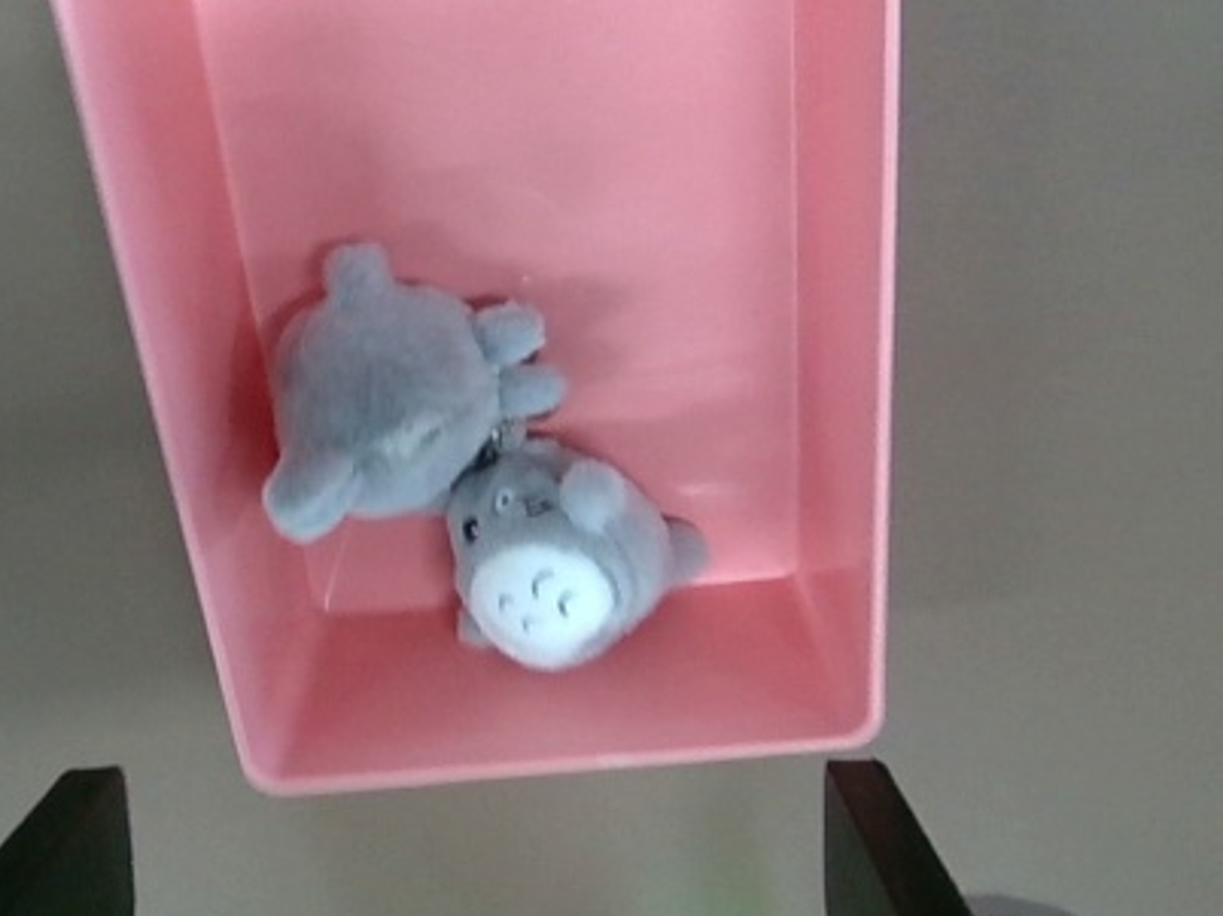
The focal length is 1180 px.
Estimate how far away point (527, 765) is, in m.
0.446
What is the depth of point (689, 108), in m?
0.445
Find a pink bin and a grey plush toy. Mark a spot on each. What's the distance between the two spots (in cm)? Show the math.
Pink bin: at (591, 77), depth ≈ 44.0 cm
Grey plush toy: at (564, 555), depth ≈ 44.1 cm
Offset across the image ≈ 17.9 cm
Depth offset = 44.1 − 44.0 = 0.1 cm
Straight-line distance = √(offset across the image² + depth offset²) = √(17.9² + 0.1²) = 17.9 cm
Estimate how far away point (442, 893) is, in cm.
59.9
